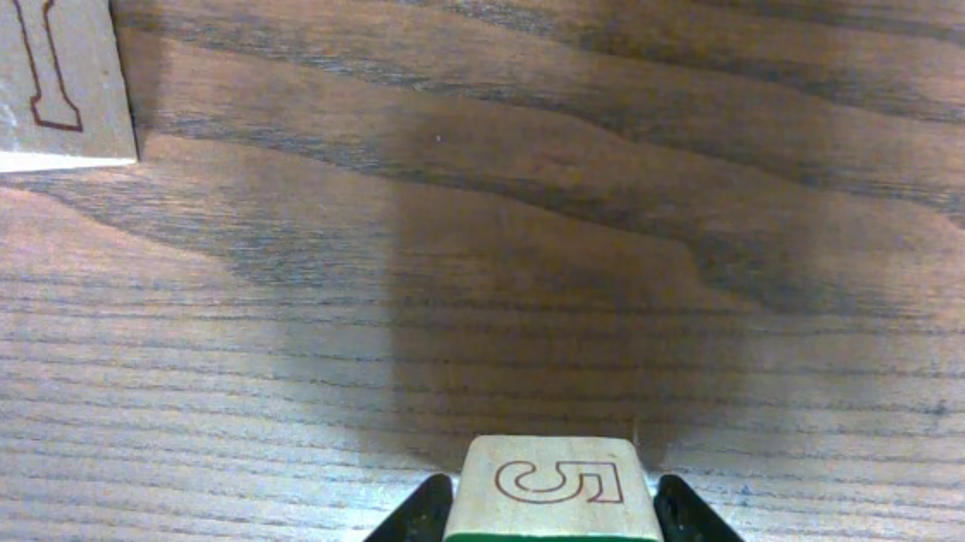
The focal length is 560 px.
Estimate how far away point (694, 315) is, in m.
0.10
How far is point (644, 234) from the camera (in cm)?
9.5
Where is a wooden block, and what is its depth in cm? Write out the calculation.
Pixel: (553, 534)
Endpoints: (448, 527), (657, 527)
Apparent size = 657 - 448 = 209 px
Actual size ~ 2.8 cm
Depth = focal length * actual size / apparent size = 560 * 2.8 / 209 = 7.5 cm
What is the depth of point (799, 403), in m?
0.10
